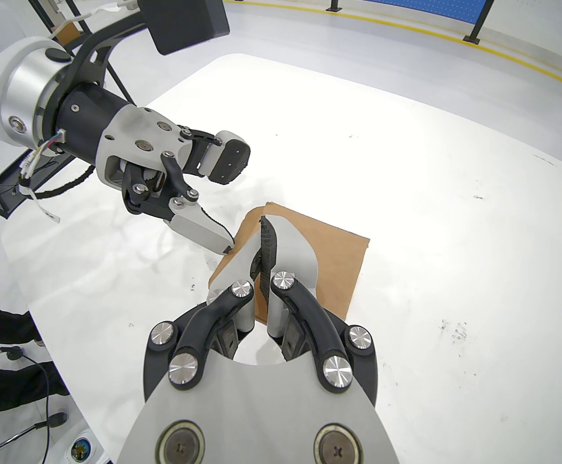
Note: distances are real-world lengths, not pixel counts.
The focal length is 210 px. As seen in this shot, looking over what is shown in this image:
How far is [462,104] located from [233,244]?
1894mm

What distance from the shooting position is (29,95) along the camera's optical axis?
12.2cm

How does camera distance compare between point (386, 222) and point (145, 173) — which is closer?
point (145, 173)

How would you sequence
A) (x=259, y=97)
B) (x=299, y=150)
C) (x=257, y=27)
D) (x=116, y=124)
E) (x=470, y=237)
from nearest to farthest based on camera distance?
(x=116, y=124) → (x=470, y=237) → (x=299, y=150) → (x=259, y=97) → (x=257, y=27)

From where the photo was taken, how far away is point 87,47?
12.3 cm

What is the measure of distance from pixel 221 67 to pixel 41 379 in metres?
1.053

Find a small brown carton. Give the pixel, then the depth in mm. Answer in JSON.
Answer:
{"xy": [333, 264], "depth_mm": 143}

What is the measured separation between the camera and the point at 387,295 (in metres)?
0.202

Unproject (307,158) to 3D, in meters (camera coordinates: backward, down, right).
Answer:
(-0.297, -0.102, 0.066)

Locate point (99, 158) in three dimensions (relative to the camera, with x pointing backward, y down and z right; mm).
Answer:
(-144, -50, -110)

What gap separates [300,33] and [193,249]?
8.248 feet

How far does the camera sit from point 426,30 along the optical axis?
5.396 feet

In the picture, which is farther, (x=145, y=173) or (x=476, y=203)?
(x=476, y=203)

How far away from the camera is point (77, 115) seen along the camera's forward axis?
5.51 inches

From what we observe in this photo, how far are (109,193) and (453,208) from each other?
466mm

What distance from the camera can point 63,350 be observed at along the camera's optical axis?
8.88 inches

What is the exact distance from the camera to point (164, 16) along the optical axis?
4.03 inches

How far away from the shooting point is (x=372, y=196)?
0.254 metres
